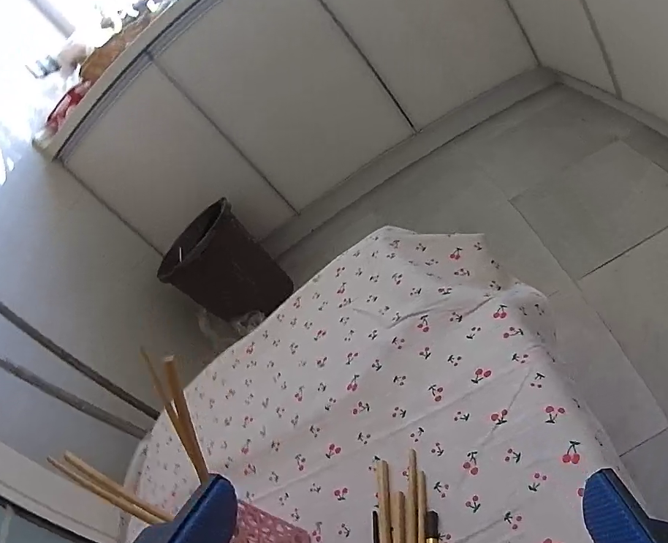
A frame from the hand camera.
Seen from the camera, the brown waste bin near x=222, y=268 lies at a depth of 1055 mm.
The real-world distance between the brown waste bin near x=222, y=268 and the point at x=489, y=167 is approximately 674 mm.
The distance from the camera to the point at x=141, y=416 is 898 mm.
